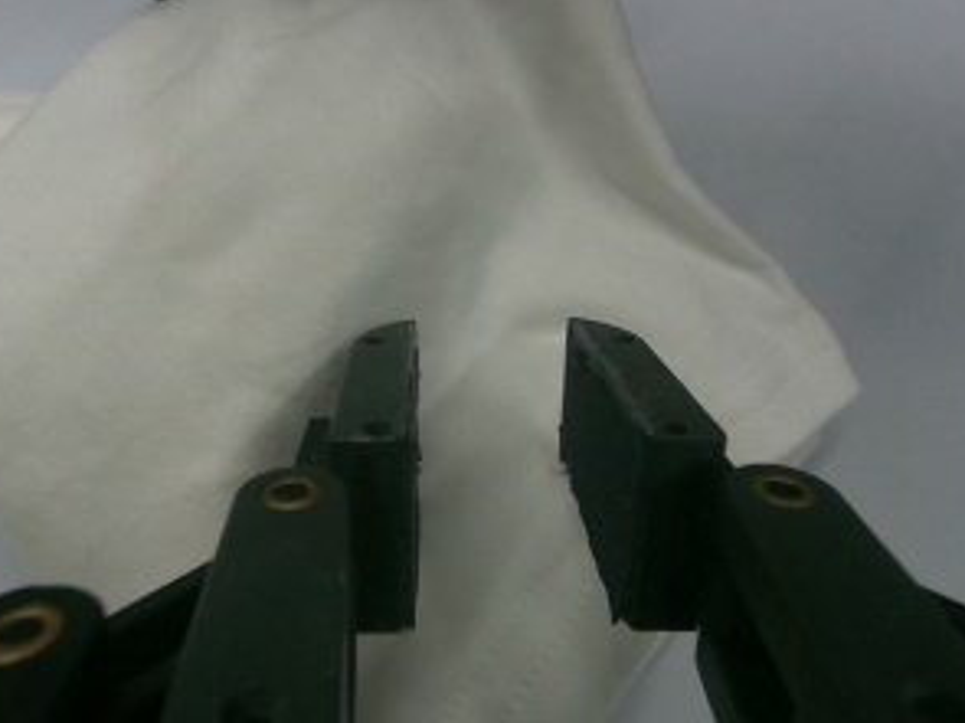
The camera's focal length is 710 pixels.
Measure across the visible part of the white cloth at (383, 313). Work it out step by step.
True size ≈ 13.2 cm
Edges: (16, 541), (661, 142)
Size in pixels = √((661 − 16)² + (541 − 142)²) = 758 px
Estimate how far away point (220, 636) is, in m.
0.053
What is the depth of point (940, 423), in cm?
16.5
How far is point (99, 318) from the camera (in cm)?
9.6
